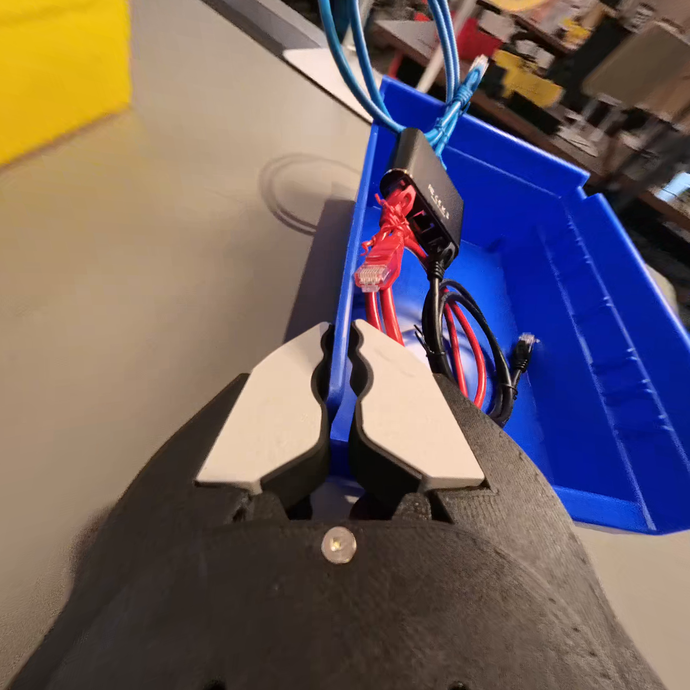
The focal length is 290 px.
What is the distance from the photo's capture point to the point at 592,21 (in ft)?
10.09

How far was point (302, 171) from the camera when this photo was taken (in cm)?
31.2

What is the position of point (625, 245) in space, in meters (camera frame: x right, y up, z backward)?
(0.216, 0.077, -0.222)

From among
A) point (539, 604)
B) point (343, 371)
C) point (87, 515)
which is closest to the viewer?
point (539, 604)

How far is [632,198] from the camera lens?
3.979 ft

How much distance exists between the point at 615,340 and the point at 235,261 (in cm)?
28.7

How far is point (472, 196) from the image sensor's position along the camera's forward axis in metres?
0.30

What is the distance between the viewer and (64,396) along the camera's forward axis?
0.500ft

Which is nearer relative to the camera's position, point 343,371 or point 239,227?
point 343,371

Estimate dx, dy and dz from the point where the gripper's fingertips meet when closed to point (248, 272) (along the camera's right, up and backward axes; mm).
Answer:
(-75, 48, -82)

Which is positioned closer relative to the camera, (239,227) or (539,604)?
(539,604)

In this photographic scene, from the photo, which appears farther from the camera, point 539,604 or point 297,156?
point 297,156

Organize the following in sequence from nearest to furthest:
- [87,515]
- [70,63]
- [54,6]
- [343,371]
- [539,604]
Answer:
[539,604] < [343,371] < [87,515] < [54,6] < [70,63]

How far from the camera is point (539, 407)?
242 mm

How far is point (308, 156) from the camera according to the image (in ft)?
1.07

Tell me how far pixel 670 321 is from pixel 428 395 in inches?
8.26

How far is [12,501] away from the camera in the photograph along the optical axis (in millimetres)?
128

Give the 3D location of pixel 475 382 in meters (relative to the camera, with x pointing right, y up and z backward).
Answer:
(0.105, -0.030, -0.231)

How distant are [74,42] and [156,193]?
9.9 centimetres

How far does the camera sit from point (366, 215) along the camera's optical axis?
0.30 meters

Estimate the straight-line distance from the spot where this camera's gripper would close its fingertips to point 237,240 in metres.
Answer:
0.15

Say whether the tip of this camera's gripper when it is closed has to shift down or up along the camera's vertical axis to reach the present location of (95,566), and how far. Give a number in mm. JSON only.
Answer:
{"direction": "down", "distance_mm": 47}

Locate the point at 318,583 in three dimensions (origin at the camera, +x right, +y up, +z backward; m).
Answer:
(-0.004, -0.037, -0.045)

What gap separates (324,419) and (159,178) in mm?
275

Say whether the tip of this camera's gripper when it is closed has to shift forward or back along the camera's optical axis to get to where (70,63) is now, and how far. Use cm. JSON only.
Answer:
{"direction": "forward", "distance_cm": 6.2}

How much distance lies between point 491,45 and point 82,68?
2051 millimetres

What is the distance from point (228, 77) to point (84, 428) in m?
0.42
